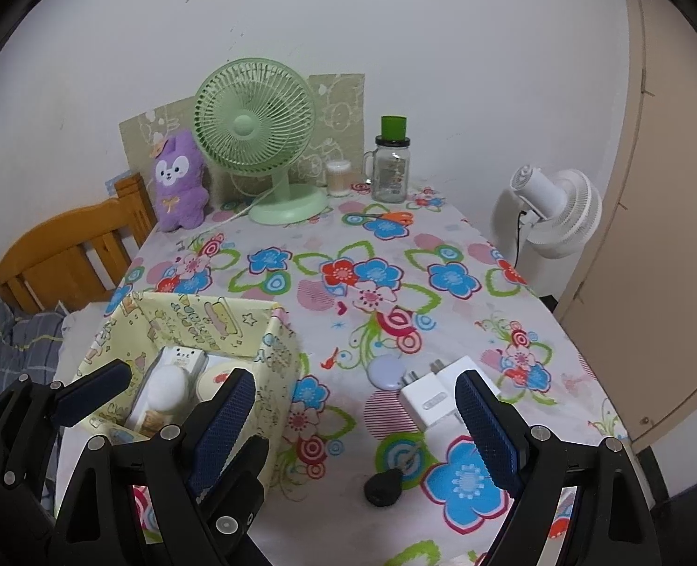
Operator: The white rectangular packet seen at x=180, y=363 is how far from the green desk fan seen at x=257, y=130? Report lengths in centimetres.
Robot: 34.8 cm.
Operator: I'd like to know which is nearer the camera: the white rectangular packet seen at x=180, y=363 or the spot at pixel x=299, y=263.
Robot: The white rectangular packet seen at x=180, y=363.
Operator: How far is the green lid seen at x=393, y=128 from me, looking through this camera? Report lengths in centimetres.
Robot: 50.3 cm.
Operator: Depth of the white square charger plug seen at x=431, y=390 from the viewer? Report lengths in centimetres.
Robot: 24.8 cm.
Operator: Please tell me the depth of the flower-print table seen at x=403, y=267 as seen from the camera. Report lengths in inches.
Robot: 16.9 in.
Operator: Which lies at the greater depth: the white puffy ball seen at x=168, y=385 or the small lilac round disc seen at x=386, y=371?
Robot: The small lilac round disc.
